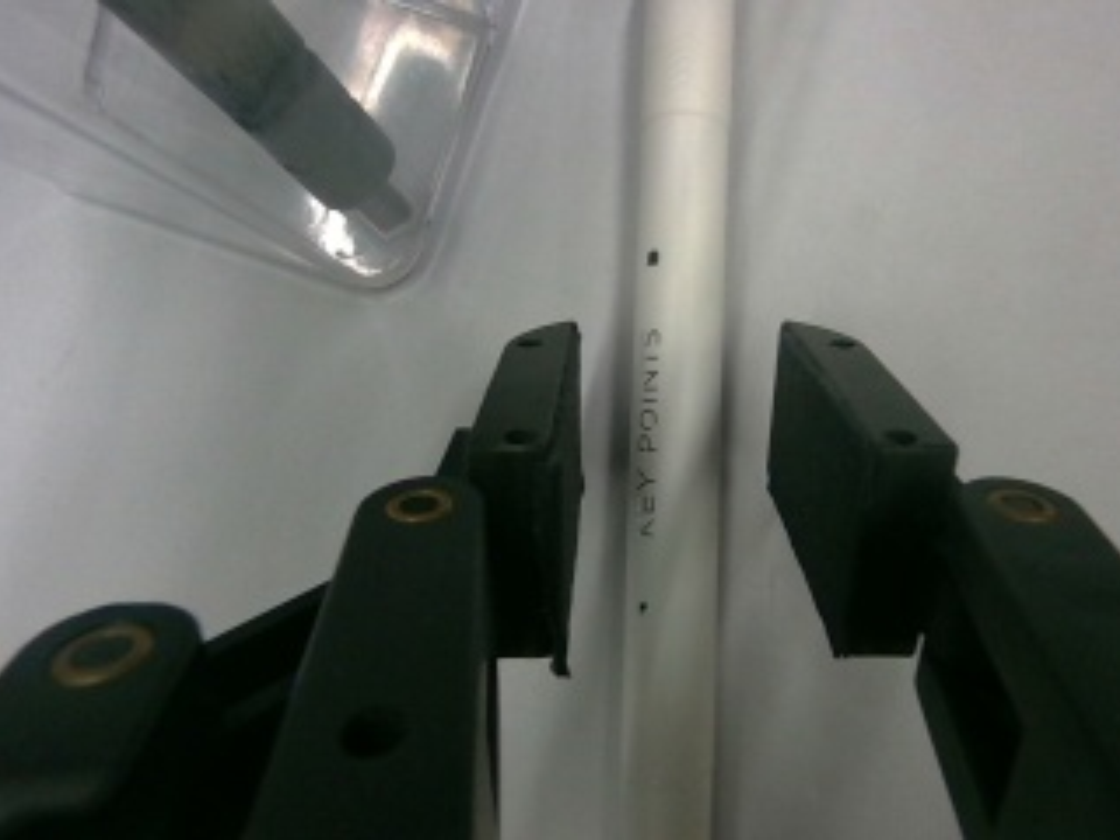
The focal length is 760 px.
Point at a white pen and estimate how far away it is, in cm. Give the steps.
Pixel: (677, 351)
Edges: (631, 418), (722, 421)
Size in the image = √((722 − 631)² + (421 − 418)²) = 91 px
Real size ≈ 1.3 cm
Distance = focal length × real size ÷ size in the image = 760 × 1.3 ÷ 91 = 10.9 cm
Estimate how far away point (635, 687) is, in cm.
10.7
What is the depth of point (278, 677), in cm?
6.8
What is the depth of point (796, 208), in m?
0.12
